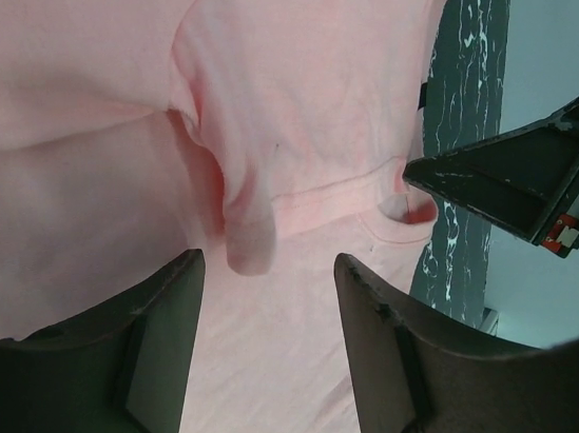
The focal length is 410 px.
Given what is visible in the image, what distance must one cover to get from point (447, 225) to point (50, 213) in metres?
0.326

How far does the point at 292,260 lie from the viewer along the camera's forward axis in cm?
20.2

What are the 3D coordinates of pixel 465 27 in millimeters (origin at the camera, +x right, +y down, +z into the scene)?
(132, -141, 307)

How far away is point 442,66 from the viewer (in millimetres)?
290

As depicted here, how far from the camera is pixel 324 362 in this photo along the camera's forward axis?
246mm

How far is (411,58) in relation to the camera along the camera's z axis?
0.239 meters

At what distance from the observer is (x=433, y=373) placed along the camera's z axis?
6.3cm

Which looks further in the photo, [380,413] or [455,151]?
[455,151]

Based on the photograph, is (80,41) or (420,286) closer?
(80,41)

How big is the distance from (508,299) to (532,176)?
439mm

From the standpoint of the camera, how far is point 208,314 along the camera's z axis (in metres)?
0.168

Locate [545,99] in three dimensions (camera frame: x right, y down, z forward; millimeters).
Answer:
(269, -123, 435)

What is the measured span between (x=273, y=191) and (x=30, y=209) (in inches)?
3.58

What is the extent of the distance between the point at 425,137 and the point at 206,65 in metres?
0.202

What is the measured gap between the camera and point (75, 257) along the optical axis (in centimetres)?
12.1

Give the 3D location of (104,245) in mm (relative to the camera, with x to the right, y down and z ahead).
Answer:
(-58, 9, 127)

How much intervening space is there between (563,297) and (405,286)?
0.357 meters

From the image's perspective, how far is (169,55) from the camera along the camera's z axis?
12.5 cm

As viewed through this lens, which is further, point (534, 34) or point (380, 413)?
point (534, 34)

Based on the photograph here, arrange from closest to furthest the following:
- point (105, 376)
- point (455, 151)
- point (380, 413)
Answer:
point (105, 376)
point (380, 413)
point (455, 151)

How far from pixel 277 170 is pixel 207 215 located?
3.6cm

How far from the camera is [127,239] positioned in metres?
0.133

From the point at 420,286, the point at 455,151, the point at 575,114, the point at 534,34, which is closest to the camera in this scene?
the point at 575,114
